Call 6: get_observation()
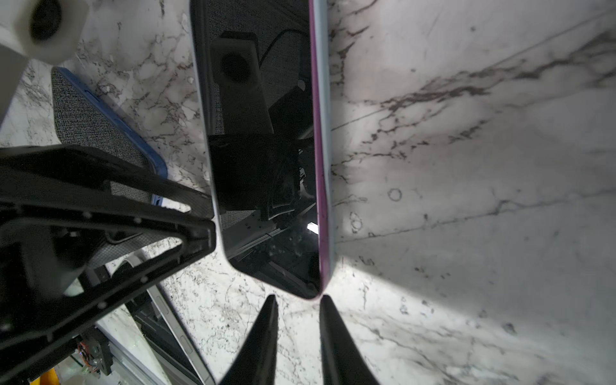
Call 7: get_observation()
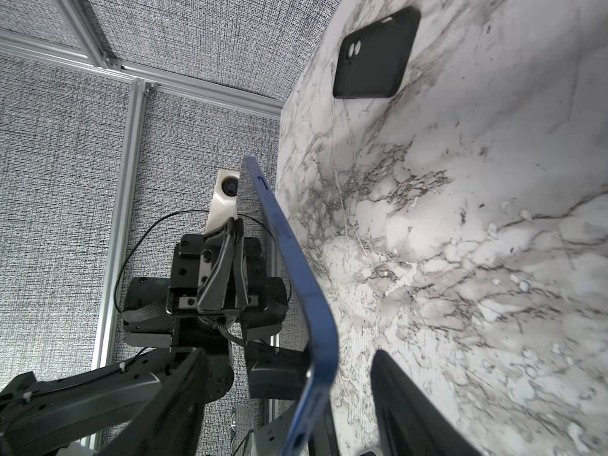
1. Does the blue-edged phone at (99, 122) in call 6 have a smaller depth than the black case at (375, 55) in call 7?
Yes
